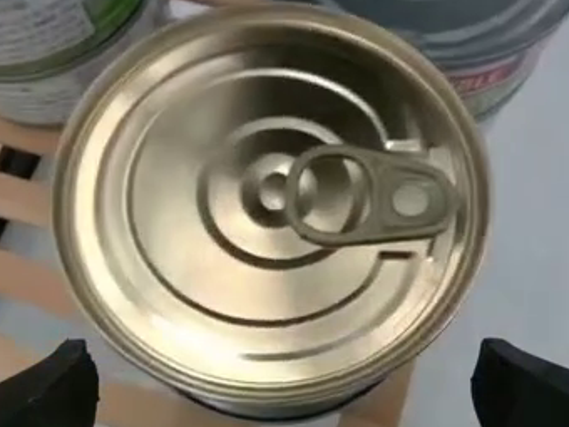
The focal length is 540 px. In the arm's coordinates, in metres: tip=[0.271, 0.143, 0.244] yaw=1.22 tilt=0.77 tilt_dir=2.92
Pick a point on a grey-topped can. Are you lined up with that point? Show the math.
Grey-topped can: pixel (481, 15)
Where the gripper would land if lowered straight down: (284, 368)
Gap right in the picture ≈ 0.052 m
Gap up in the picture ≈ 0.085 m
Picture right, in the arm's axes = (cos(yaw), sin(yaw)) = (cos(1.22), sin(1.22)) = (0.344, 0.939)
Picture up, in the arm's axes = (-sin(yaw), cos(yaw)) = (-0.939, 0.344)
Move = gap right × picture right + gap up × picture up = 0.052 × (0.344, 0.939) + 0.085 × (-0.939, 0.344) = (-0.062, 0.078) m
Goal = tip + move = (0.271, 0.143) + (-0.062, 0.078) = (0.209, 0.221) m
Length of the move = √((-0.062)² + 0.078²) = 0.100 m
Lined up (within 0.02 m)? 0.100 ≥ 0.02, so no
